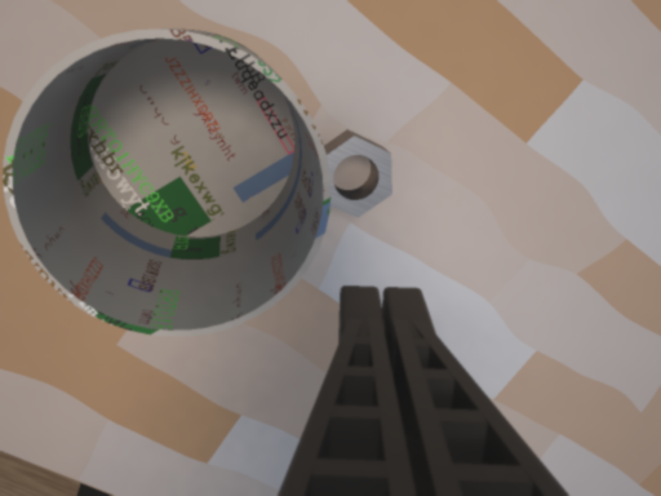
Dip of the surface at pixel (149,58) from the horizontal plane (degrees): 0°
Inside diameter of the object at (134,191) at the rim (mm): 88 mm
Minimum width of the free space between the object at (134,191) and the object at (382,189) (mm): 7 mm
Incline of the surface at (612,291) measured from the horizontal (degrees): 0°
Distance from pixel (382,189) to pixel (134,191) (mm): 109 mm
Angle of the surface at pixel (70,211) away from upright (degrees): 1°
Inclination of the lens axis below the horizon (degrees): 67°
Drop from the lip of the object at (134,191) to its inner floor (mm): 84 mm
